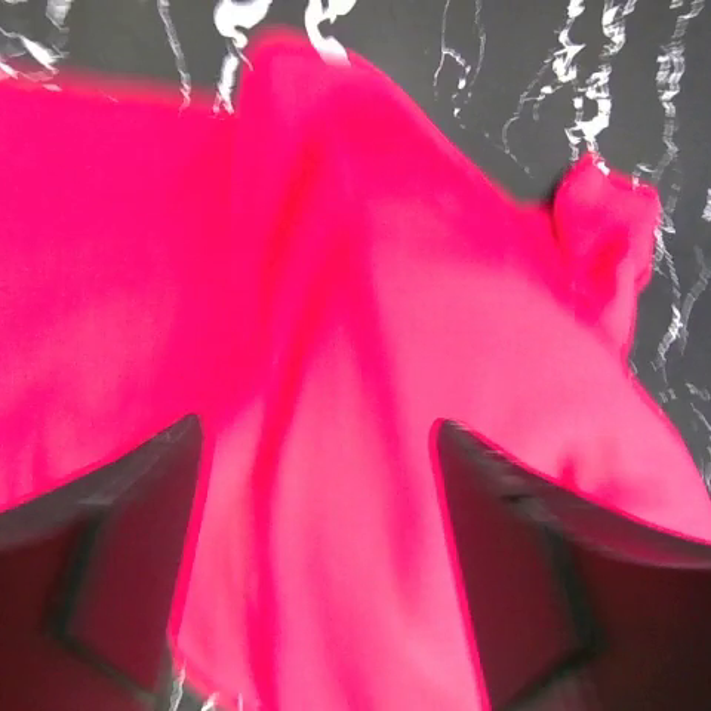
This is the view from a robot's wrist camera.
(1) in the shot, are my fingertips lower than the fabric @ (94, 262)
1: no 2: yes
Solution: 2
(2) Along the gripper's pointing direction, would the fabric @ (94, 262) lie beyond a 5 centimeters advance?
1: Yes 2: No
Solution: 1
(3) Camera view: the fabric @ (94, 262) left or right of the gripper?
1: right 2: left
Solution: 2
